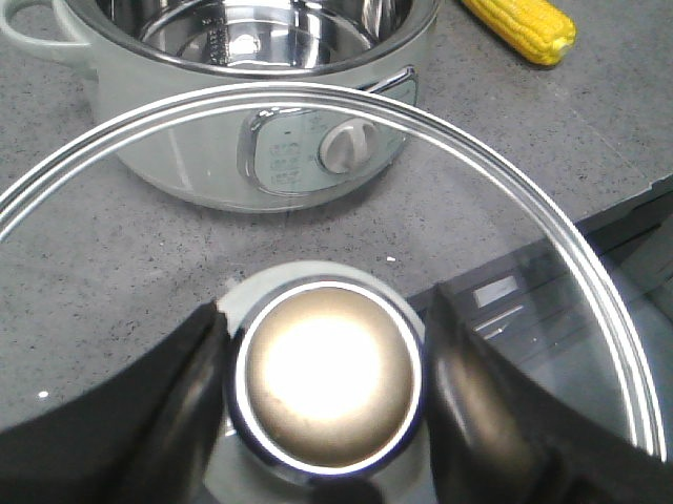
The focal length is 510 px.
If I add a logo on one half, which half makes it overlap the corn, left or right?
right
Subtracting the camera distance of the round knob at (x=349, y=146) from that of the corn, is the result negative or positive?
positive
Exchanging the round knob with the corn, does the corn travel toward the image's left or right side?
left
Relative to the round knob, does the corn belong to the background or the foreground of the shot?
the background
